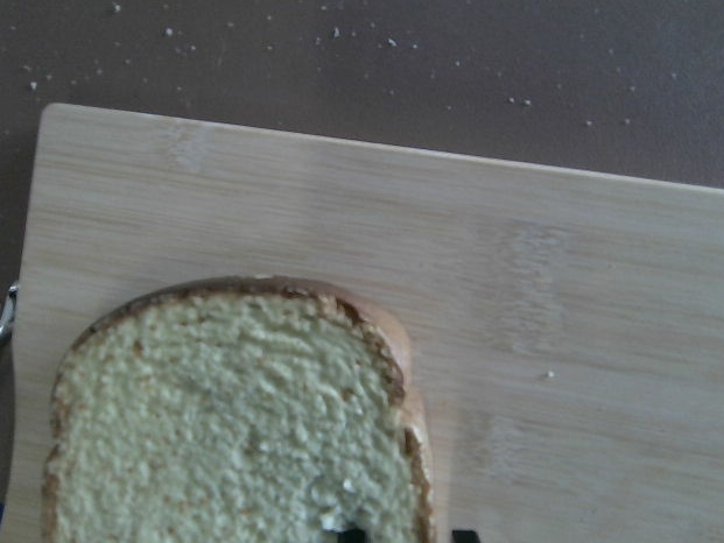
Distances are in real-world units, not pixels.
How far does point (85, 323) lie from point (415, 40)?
14.1 cm

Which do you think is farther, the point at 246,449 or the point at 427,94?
the point at 427,94

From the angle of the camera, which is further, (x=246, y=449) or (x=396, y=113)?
(x=396, y=113)

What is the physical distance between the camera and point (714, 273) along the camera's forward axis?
153mm

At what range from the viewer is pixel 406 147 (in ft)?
0.582

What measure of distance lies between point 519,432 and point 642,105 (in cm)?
10.9

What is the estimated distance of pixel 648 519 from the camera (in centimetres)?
15.7

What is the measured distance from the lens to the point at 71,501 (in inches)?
5.96

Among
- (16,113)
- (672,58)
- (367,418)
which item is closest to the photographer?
(367,418)

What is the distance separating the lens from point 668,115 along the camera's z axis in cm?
16.7

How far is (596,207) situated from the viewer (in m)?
0.156

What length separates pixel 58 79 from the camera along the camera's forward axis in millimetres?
191

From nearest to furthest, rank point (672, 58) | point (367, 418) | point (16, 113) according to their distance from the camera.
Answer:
point (367, 418) < point (672, 58) < point (16, 113)

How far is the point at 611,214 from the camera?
0.155m

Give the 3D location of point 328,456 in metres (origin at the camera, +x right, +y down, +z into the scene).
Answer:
(-0.009, 0.050, 0.145)

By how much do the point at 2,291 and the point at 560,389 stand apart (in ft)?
0.638

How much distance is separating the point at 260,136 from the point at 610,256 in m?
0.110

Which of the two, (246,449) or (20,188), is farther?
(20,188)

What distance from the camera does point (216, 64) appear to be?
18.4 cm

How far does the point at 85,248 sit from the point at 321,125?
8.6 cm

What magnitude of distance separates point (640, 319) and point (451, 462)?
69 millimetres

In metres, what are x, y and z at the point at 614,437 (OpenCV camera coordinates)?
(0.074, 0.049, 0.157)

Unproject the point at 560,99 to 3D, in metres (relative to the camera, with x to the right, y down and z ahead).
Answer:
(0.063, -0.055, 0.171)
